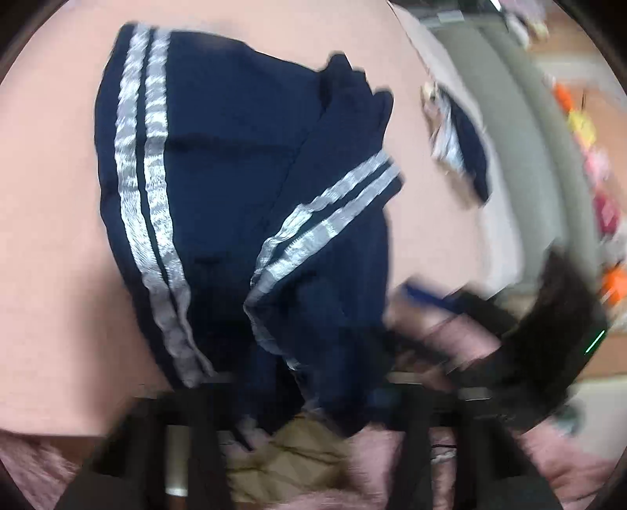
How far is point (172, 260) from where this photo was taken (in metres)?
0.124

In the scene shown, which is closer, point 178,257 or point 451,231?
point 178,257

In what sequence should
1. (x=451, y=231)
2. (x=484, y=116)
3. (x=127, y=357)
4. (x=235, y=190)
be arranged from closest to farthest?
(x=127, y=357)
(x=235, y=190)
(x=451, y=231)
(x=484, y=116)

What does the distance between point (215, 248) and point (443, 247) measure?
0.398 meters

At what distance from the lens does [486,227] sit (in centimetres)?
56.6

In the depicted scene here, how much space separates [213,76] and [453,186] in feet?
1.572

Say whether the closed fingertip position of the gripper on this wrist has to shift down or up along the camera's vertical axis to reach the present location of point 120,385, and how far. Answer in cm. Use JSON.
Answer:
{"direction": "down", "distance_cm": 3.7}

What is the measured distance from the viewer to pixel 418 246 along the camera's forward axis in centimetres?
32.6

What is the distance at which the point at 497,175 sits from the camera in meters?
0.708

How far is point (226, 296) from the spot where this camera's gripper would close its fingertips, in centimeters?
5.4

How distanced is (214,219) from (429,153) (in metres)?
0.441

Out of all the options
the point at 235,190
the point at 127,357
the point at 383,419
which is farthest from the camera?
the point at 235,190

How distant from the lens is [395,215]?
0.290m

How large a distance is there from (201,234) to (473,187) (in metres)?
0.500

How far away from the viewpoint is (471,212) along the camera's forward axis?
547 mm

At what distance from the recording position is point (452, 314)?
0.133 meters

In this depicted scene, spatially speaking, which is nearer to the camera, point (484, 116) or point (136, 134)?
point (136, 134)

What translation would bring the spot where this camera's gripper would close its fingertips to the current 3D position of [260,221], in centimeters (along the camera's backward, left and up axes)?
(-2.4, 3.2, 6.5)

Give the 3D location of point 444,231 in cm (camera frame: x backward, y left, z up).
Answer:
(-40.8, -25.8, 6.8)

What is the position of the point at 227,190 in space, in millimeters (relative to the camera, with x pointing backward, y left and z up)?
(-144, 53, 49)

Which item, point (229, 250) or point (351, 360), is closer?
point (351, 360)

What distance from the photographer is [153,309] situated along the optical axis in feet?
0.390

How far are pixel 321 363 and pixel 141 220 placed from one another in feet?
0.411

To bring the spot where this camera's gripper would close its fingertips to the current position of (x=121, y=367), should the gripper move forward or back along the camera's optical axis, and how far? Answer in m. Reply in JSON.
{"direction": "back", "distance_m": 0.028}

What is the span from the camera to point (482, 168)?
15.42 inches

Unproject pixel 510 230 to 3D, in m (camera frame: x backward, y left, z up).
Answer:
(-0.713, -0.804, 0.148)
